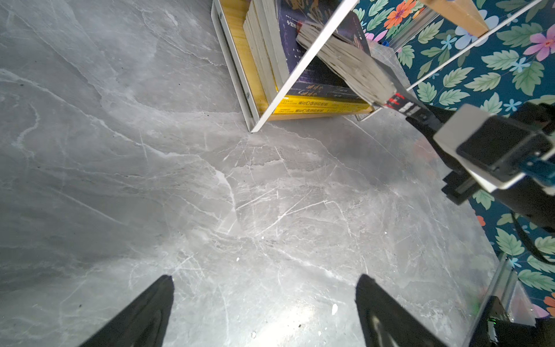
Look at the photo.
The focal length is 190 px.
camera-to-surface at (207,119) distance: 26.2 centimeters
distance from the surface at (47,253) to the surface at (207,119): 19.4 centimeters
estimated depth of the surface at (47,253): 15.7 centimeters
